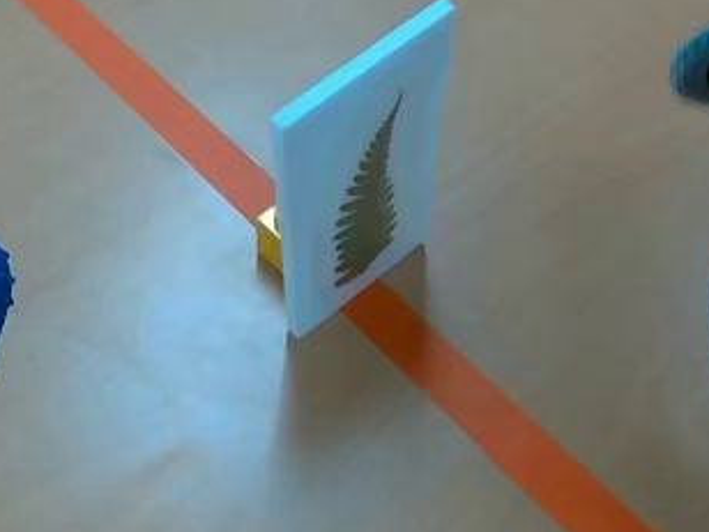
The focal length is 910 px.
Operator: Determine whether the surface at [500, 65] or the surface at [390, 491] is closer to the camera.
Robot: the surface at [390, 491]
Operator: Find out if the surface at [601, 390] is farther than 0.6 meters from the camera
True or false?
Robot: false
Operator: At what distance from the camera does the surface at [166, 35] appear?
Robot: 0.370 meters
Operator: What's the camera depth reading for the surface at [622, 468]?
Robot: 0.291 meters
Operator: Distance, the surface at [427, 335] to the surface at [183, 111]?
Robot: 0.131 meters
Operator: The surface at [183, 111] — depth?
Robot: 0.350 meters
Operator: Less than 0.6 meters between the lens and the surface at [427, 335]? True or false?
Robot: true
